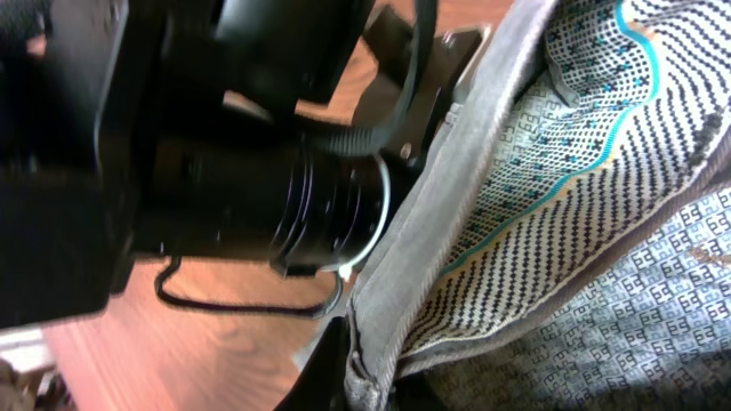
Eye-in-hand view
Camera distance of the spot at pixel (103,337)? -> 19.4 inches.
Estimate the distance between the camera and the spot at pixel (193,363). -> 15.3 inches.
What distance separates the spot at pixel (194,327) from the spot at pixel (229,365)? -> 2.6 inches.
